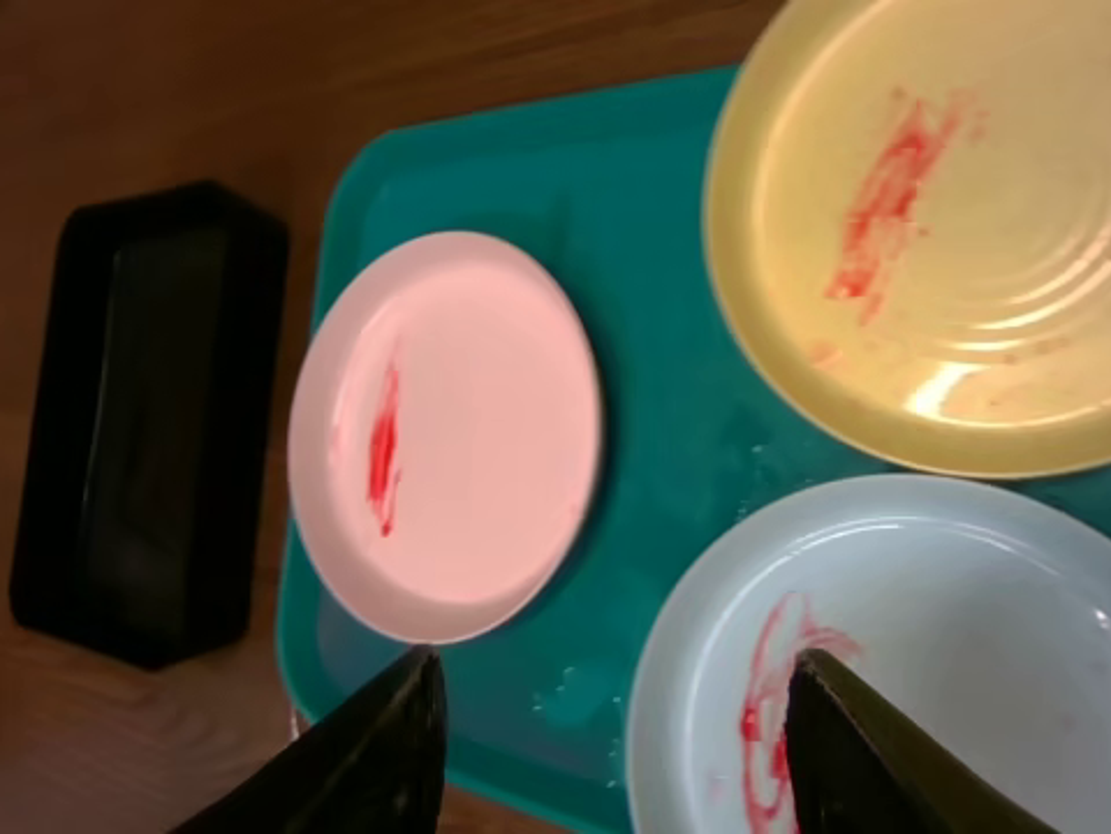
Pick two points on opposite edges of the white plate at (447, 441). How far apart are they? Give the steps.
Physical size ≈ 18.6 cm
Opposite edges: (445, 232), (445, 642)
Size in pixels = 642 - 232 = 410 px
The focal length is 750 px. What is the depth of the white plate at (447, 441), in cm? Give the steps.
Depth = focal length * physical size / size in pixels = 750 * 18.6 / 410 = 34.0 cm
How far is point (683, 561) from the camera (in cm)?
29.4
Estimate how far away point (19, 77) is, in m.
0.648
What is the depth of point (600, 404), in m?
0.307
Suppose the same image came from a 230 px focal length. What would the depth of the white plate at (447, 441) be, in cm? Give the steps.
Depth = focal length * physical size / size in pixels = 230 * 18.6 / 410 = 10.4 cm
